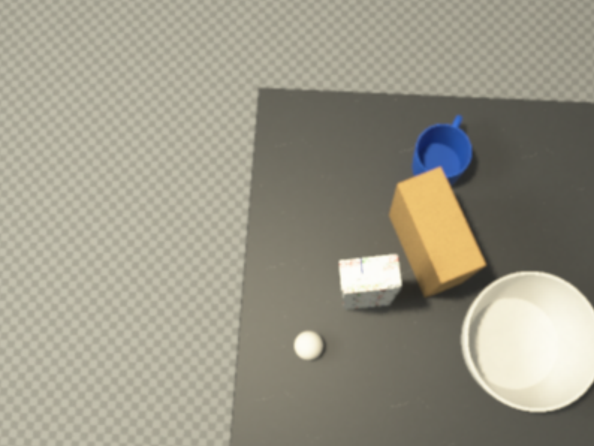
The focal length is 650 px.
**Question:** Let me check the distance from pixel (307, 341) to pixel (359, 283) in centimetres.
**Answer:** 20

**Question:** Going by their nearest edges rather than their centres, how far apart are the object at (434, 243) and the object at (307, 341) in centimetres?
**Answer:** 16

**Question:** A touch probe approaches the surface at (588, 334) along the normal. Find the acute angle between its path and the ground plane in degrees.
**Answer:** 6

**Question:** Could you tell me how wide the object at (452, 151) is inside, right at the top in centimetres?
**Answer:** 8

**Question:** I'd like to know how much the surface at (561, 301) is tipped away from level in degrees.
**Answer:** 79

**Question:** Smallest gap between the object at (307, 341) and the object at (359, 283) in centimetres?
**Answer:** 5

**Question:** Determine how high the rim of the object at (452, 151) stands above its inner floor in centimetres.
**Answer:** 7

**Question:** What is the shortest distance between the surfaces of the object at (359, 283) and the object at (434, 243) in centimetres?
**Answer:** 4

